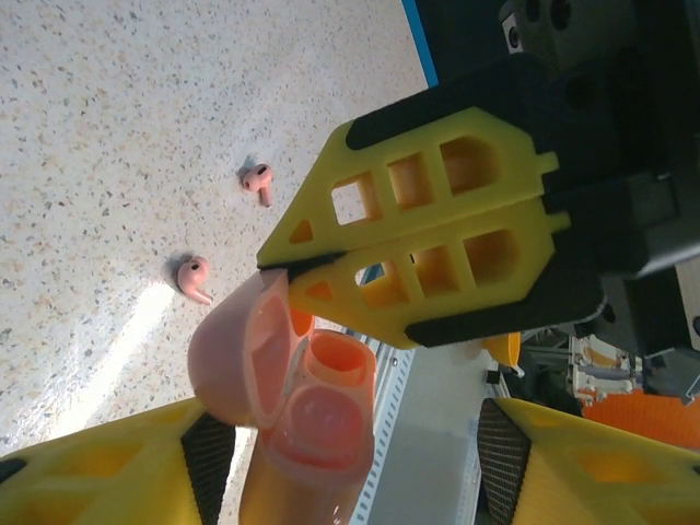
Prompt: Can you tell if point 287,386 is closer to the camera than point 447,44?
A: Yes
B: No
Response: A

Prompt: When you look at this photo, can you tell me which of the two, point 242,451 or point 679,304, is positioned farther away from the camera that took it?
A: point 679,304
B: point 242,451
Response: B

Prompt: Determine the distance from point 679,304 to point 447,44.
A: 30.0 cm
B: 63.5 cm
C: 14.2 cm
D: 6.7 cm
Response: B

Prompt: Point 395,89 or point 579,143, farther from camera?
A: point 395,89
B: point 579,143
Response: A

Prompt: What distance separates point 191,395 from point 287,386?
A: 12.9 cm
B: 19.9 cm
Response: B

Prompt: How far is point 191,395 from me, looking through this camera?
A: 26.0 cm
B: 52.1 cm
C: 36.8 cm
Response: A

